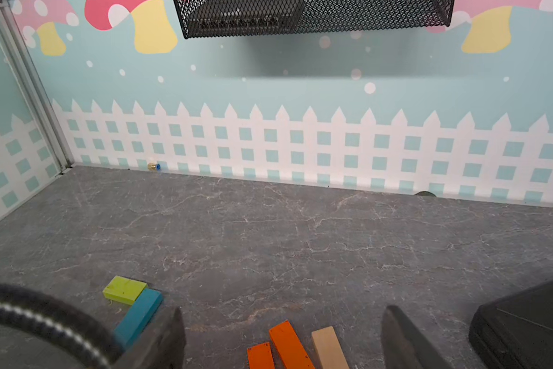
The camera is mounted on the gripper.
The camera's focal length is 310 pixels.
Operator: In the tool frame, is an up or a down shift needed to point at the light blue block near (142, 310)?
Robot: Down.
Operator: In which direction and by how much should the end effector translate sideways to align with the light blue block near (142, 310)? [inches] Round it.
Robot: Left: 8 in.
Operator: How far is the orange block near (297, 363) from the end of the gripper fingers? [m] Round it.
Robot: Approx. 0.34 m.
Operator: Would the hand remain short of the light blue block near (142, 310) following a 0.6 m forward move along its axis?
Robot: No.
